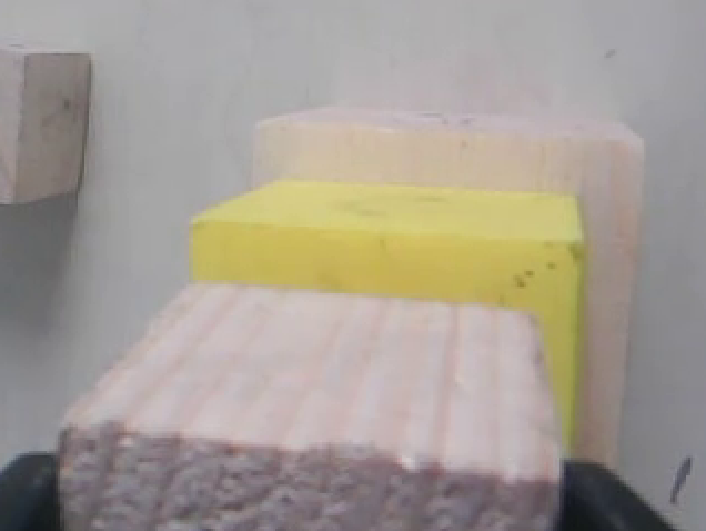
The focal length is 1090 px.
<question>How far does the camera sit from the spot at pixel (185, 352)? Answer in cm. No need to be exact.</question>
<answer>12</answer>
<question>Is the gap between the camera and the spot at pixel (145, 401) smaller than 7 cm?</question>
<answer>nope</answer>
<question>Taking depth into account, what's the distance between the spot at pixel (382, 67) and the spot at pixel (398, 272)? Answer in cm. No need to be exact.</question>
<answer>14</answer>
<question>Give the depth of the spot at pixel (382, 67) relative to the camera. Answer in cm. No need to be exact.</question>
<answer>30</answer>
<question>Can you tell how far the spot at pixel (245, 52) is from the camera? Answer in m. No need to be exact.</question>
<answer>0.30</answer>
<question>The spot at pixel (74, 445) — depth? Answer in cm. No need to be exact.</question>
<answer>10</answer>
